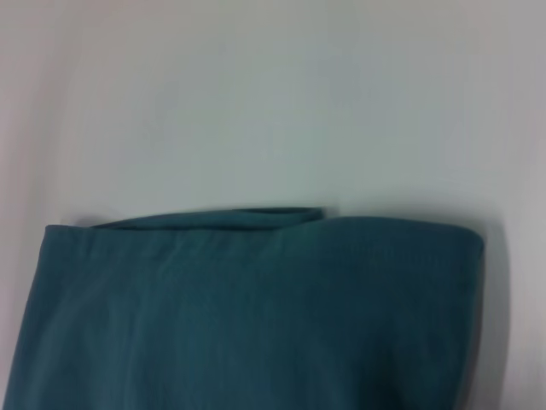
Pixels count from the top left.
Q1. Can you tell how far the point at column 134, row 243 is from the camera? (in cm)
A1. 30.1 cm

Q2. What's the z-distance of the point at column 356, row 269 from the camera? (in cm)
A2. 20.3 cm

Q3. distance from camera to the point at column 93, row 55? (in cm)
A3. 39.5 cm

